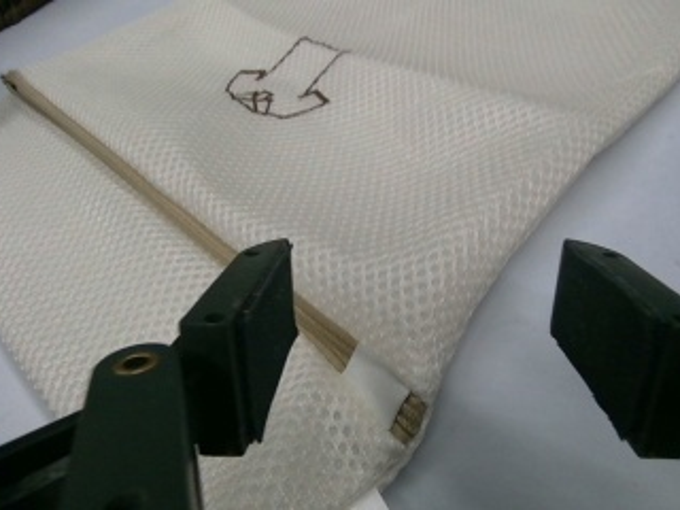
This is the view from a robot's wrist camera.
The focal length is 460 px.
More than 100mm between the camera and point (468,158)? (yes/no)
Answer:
yes
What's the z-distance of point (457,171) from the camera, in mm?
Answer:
Somewhere near 171mm.
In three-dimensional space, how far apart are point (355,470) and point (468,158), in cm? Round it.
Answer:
Around 12cm.
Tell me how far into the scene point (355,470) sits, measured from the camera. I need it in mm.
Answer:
Depth: 99mm.
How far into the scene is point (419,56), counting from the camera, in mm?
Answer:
Somewhere near 235mm.
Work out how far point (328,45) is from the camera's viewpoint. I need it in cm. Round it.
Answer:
I'd say 24cm.
